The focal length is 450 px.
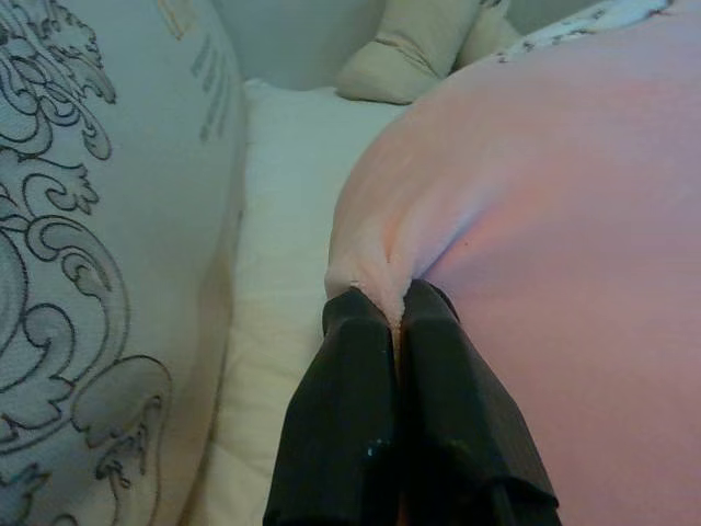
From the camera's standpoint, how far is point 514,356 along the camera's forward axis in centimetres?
9.3

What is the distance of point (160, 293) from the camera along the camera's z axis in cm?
23.6

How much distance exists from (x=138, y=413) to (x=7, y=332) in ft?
0.225

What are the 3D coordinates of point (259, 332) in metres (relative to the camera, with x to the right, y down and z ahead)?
(-0.086, 0.058, 0.401)

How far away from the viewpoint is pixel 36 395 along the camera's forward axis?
144mm

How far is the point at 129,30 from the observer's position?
31.0 centimetres

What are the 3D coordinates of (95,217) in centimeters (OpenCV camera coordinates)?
(-11.8, -2.3, 20.2)

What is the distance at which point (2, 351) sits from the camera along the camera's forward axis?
138mm

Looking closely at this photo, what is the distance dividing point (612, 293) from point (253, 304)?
1.204 ft

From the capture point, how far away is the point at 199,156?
36.7 centimetres

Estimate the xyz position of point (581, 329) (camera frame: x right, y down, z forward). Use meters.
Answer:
(0.048, 0.013, 0.094)

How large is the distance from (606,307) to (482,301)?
1.03 inches

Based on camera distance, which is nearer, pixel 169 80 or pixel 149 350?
pixel 149 350

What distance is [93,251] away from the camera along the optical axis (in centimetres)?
19.2

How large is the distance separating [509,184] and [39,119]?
0.193 meters

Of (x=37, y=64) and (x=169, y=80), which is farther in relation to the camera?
(x=169, y=80)

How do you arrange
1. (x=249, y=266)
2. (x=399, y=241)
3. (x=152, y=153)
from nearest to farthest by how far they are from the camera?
(x=399, y=241) → (x=152, y=153) → (x=249, y=266)

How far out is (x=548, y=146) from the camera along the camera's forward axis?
0.127 metres

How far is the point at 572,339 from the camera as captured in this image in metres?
0.093

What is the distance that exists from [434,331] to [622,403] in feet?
0.133

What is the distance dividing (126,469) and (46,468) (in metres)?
0.041

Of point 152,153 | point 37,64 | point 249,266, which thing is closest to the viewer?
point 37,64

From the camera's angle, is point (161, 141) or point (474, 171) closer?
point (474, 171)
